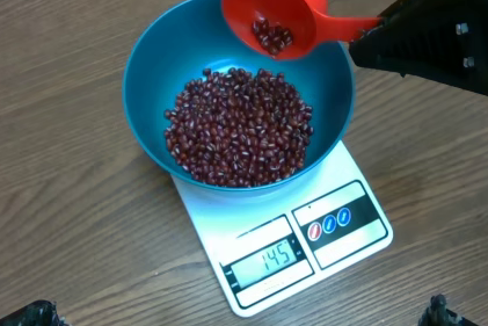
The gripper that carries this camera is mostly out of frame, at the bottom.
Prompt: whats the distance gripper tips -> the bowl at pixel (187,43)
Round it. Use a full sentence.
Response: The straight-line distance between the gripper tips and the bowl at pixel (187,43) is 28cm.

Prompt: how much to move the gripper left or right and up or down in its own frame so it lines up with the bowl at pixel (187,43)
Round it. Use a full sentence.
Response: The sideways and vertical offset from the gripper's axis to the bowl at pixel (187,43) is 5cm left and 4cm up.

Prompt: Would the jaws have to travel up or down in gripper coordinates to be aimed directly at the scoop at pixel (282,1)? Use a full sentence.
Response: In the end effector's frame, the vertical direction toward the scoop at pixel (282,1) is up.

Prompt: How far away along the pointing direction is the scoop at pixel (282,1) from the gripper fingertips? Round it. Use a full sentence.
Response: Moving straight along its axis, the tool tip reaches the level of the scoop at pixel (282,1) after 17cm.

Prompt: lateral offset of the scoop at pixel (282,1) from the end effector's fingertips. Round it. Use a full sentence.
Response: To be in line with the scoop at pixel (282,1), the fingertips should slide 2cm right.

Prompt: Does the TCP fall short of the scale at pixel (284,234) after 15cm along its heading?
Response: yes

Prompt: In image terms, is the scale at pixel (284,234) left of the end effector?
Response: no

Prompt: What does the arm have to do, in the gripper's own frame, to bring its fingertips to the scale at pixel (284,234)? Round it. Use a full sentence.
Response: Measured from the fingertips in the gripper's own frame, the scale at pixel (284,234) lies 3cm right, 10cm down and 20cm forward.

